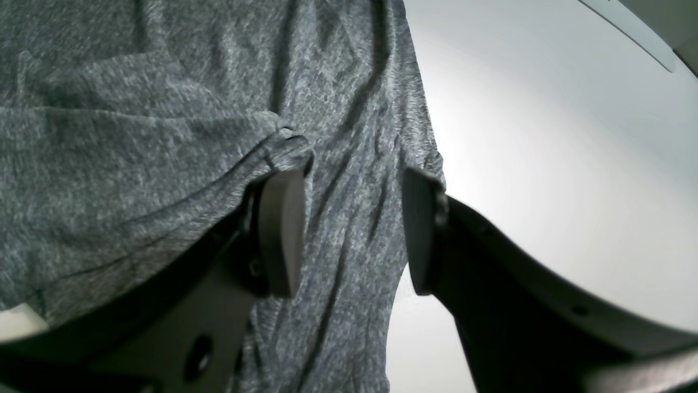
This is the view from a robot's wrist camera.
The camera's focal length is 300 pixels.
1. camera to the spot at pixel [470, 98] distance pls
about 0.272 meters
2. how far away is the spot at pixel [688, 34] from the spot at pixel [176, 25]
about 0.642 meters
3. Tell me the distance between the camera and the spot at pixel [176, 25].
about 0.207 meters
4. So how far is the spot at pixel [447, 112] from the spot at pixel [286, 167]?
about 0.150 meters
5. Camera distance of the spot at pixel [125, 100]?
about 0.186 meters
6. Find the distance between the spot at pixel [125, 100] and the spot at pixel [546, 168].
about 0.346 meters
